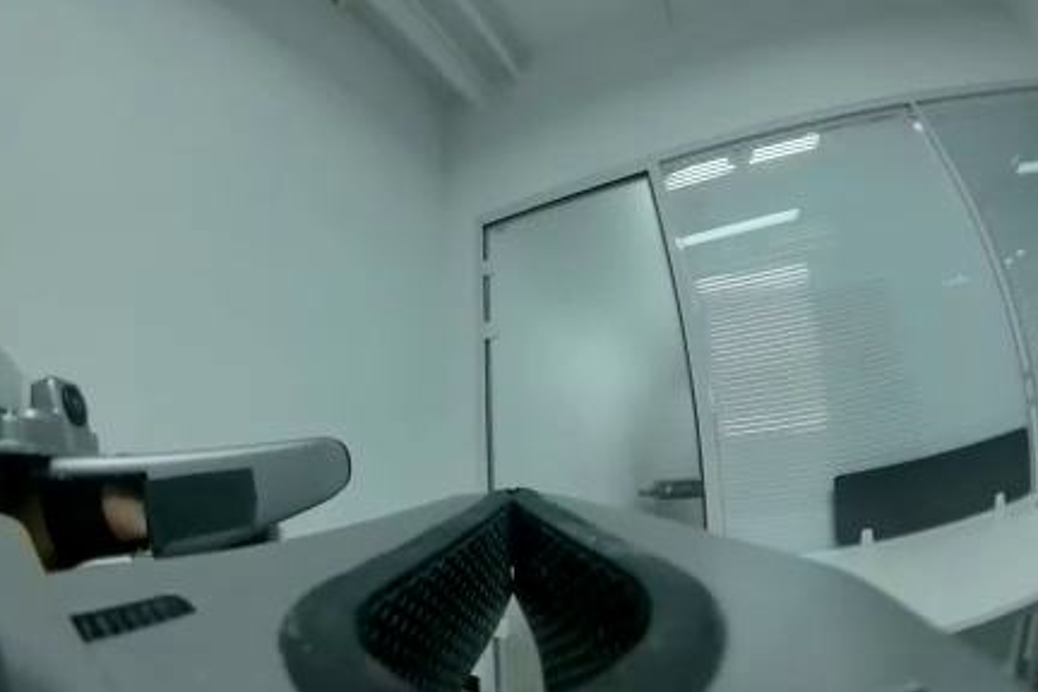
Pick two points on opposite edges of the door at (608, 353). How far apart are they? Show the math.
Actual size ~ 88.3 cm
Edges: (485, 364), (684, 347)
Size in the image = sqrt((684 - 485)**2 + (364 - 347)**2) = 200 px
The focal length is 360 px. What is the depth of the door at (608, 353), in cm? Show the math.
Distance from the camera = focal length * actual size / size in the image = 360 * 88.3 / 200 = 158.9 cm
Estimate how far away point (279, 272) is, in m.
1.117
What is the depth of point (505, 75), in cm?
216.1
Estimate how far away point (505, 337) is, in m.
1.691
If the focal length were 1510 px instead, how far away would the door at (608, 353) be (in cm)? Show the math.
Distance from the camera = focal length * actual size / size in the image = 1510 * 88.3 / 200 = 666.7 cm
